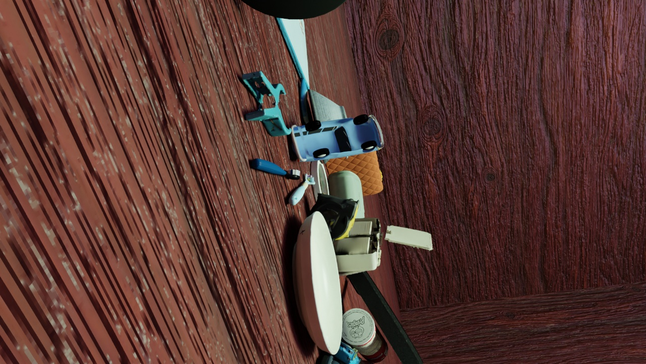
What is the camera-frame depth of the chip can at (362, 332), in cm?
75.7
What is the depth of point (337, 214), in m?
0.689
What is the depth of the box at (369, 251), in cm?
76.3
